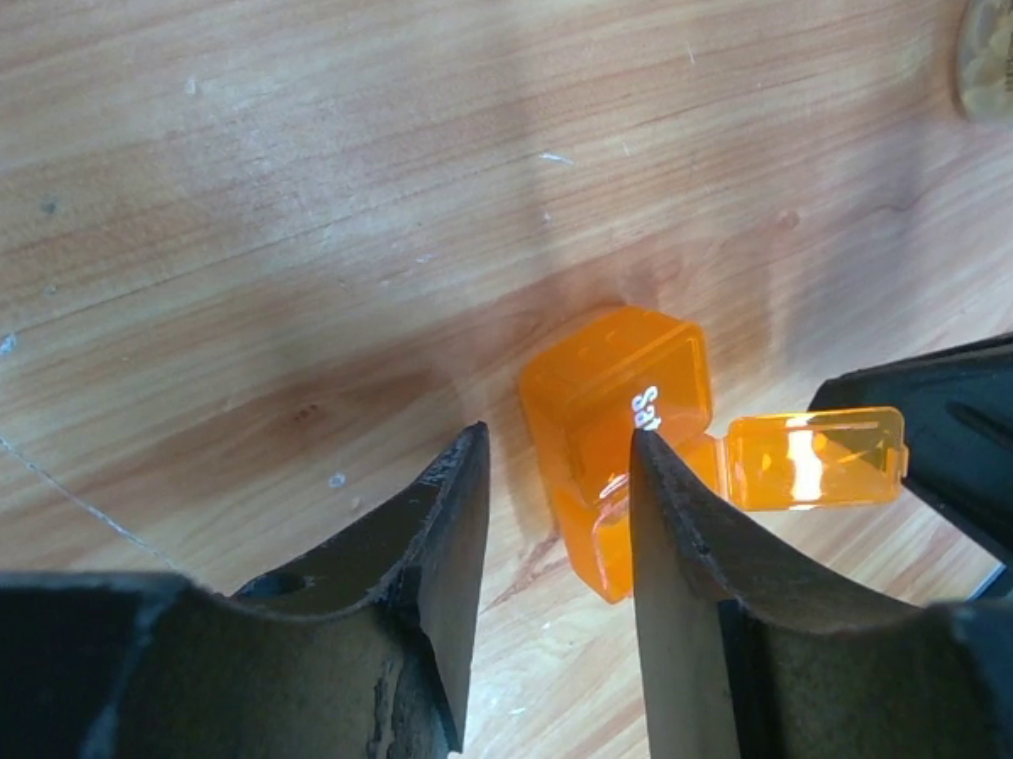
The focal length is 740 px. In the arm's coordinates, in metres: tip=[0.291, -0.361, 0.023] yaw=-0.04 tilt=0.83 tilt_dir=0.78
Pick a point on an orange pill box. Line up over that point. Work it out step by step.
Orange pill box: pixel (619, 378)
Spot straight below the gripper: (558, 444)
Offset right in the picture ≈ 0.009 m
Offset up in the picture ≈ 0.014 m
Picture right, in the arm's axes = (cos(yaw), sin(yaw)) = (cos(-0.04), sin(-0.04)) = (0.999, -0.040)
Picture up, in the arm's axes = (-sin(yaw), cos(yaw)) = (0.040, 0.999)
Move = offset right × picture right + offset up × picture up = 0.009 × (0.999, -0.040) + 0.014 × (0.040, 0.999) = (0.010, 0.014) m
Goal = tip + move = (0.291, -0.361) + (0.010, 0.014) = (0.301, -0.347) m
Length of the move = √(0.010² + 0.014²) = 0.017 m
Lined up to begin with (within 0.02 m)? 0.017 < 0.02, so yes
